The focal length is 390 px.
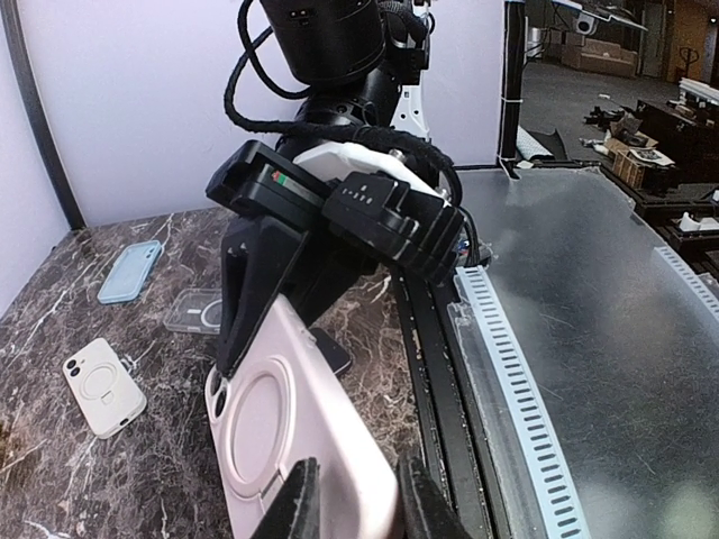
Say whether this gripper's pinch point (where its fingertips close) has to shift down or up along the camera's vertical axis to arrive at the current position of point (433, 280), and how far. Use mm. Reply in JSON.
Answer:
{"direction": "up", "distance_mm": 51}

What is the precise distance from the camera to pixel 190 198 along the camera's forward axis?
801 mm

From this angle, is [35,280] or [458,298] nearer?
[458,298]

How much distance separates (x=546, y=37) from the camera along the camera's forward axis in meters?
0.58

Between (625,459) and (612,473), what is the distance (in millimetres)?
21

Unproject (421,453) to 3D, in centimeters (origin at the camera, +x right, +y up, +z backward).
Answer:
(6.4, -16.2, -31.5)

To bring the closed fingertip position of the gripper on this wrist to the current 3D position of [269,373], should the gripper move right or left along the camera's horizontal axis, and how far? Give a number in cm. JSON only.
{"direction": "left", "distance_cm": 3.4}

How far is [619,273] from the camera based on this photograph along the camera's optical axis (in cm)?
47.2

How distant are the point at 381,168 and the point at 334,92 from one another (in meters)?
0.10

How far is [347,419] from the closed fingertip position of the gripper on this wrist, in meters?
0.02

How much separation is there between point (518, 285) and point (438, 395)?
0.668ft

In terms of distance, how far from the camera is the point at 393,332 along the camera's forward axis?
432 millimetres

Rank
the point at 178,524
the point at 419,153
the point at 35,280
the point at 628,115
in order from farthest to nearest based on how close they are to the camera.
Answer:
the point at 628,115 > the point at 35,280 > the point at 178,524 > the point at 419,153

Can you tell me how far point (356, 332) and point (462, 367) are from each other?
0.414ft

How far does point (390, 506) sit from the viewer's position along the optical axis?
78 millimetres

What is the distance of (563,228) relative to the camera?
0.57 meters

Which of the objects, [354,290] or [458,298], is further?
[354,290]

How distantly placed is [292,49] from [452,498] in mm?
336

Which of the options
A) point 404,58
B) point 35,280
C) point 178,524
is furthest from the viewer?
point 35,280

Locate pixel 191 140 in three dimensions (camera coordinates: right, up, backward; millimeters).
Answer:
(-327, 268, -719)

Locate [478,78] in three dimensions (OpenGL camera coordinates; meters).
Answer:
(0.248, 0.375, -0.659)

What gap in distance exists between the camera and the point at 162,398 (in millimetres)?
376

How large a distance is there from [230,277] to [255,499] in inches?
4.57

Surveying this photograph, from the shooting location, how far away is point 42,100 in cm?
61.9

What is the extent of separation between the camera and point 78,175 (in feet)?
2.44

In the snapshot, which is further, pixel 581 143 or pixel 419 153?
pixel 581 143

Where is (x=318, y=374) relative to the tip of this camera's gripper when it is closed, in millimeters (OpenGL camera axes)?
(-13, 20, -32)
